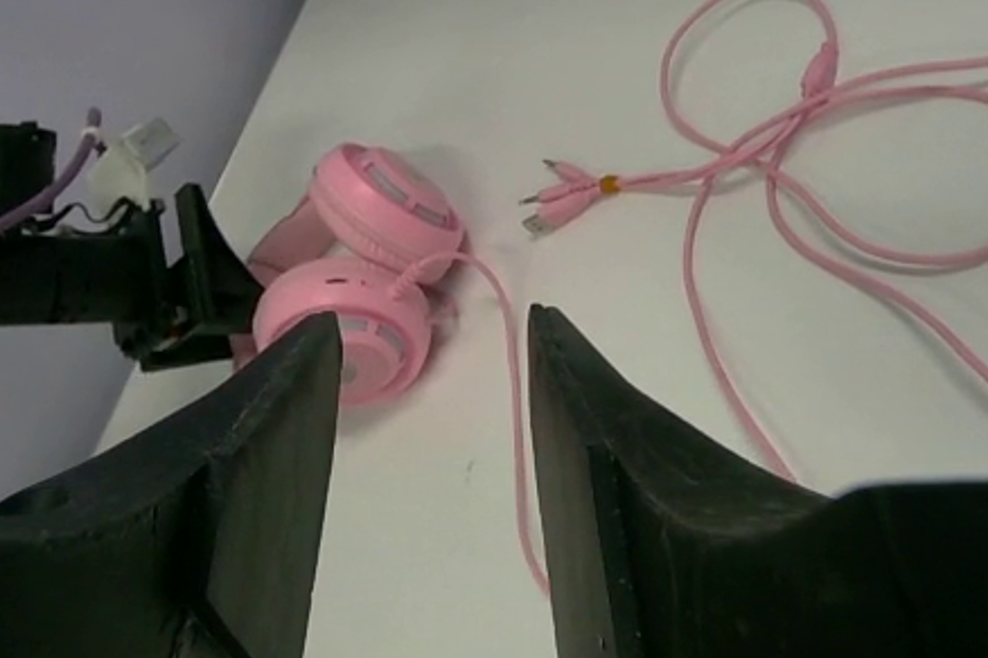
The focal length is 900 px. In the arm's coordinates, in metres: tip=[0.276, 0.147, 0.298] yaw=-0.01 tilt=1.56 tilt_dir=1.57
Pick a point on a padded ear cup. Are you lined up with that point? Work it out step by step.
Padded ear cup: pixel (382, 327)
Where the gripper would land if lowered vertically: (949, 637)
Offset right in the picture ~ -0.225 m
Offset up in the picture ~ 0.188 m
Picture right, in the arm's axes = (cos(yaw), sin(yaw)) = (cos(-0.01), sin(-0.01)) = (1.000, -0.010)
Picture up, in the arm's axes = (-sin(yaw), cos(yaw)) = (0.010, 1.000)
Move = offset right * picture right + offset up * picture up = -0.225 * (1.000, -0.010) + 0.188 * (0.010, 1.000) = (-0.223, 0.190) m
New position = tip + move = (0.276, 0.147) + (-0.223, 0.190) = (0.053, 0.337) m
Distance to move = sqrt((-0.223)**2 + 0.190**2) = 0.293 m
Lined up (within 0.02 m)? 0.293 >= 0.02, so no
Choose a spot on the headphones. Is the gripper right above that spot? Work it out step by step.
Headphones: pixel (366, 203)
Where the gripper would land if lowered vertically: (949, 637)
Offset right in the picture ~ -0.203 m
Offset up in the picture ~ 0.242 m
Picture right, in the arm's axes = (cos(yaw), sin(yaw)) = (cos(-0.01), sin(-0.01)) = (1.000, -0.010)
Picture up, in the arm's axes = (-sin(yaw), cos(yaw)) = (0.010, 1.000)
Move = offset right * picture right + offset up * picture up = -0.203 * (1.000, -0.010) + 0.242 * (0.010, 1.000) = (-0.201, 0.244) m
New position = tip + move = (0.276, 0.147) + (-0.201, 0.244) = (0.075, 0.391) m
Distance to move = sqrt((-0.201)**2 + 0.244**2) = 0.316 m
Lined up (within 0.02 m)? 0.316 >= 0.02, so no
